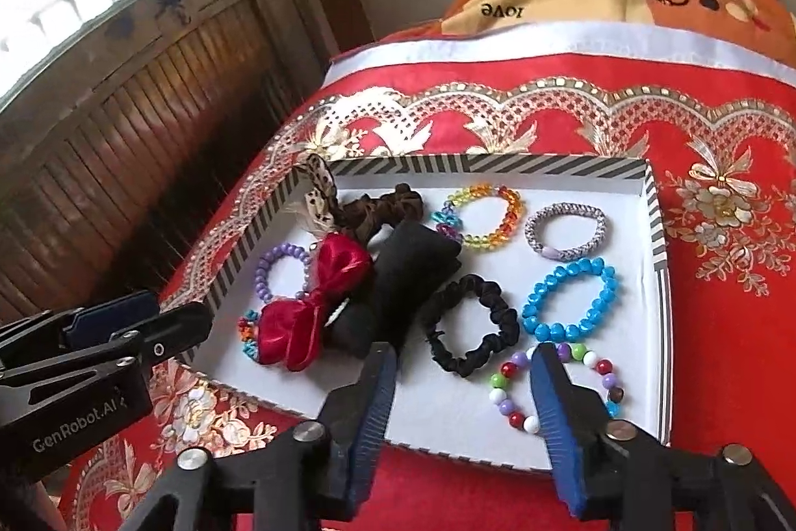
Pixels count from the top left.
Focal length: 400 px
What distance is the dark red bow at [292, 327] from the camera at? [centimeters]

23.6 centimeters.

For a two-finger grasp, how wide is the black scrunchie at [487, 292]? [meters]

0.056 meters.

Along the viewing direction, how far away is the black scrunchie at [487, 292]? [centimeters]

26.2 centimeters.

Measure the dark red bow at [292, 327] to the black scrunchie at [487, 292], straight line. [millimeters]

128 millimeters.

